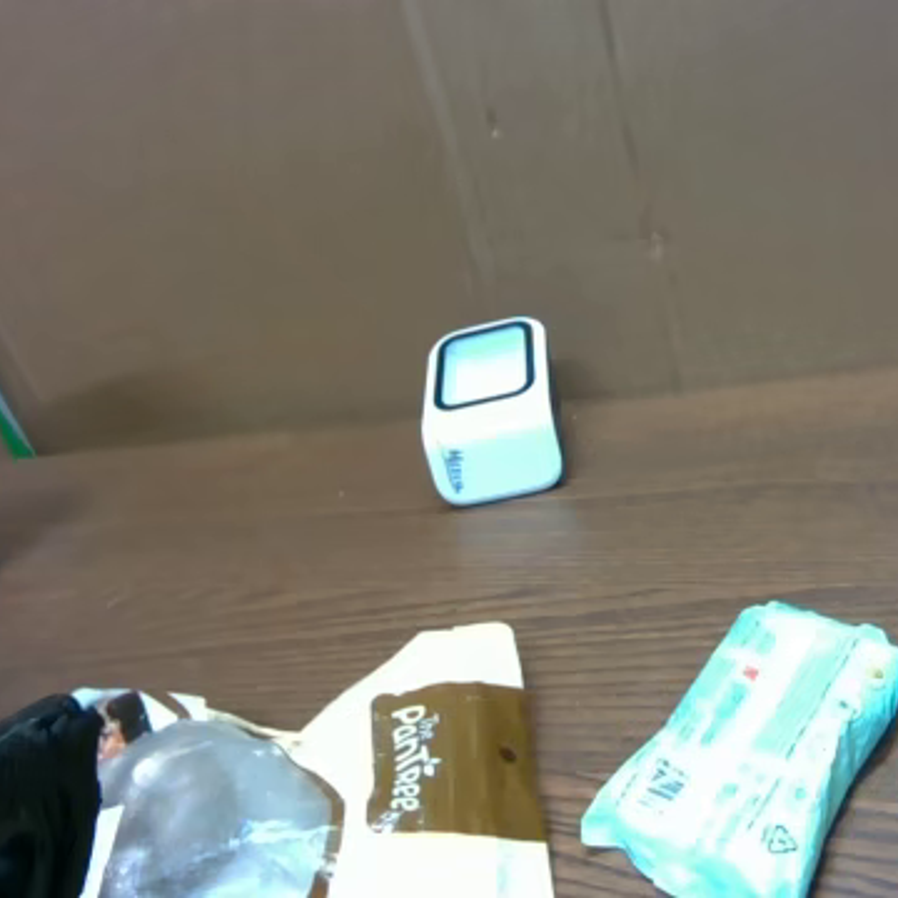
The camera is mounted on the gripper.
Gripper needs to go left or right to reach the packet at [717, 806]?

right

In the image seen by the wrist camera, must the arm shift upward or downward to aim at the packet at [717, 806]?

down

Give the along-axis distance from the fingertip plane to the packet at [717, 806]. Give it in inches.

around 5.0 in

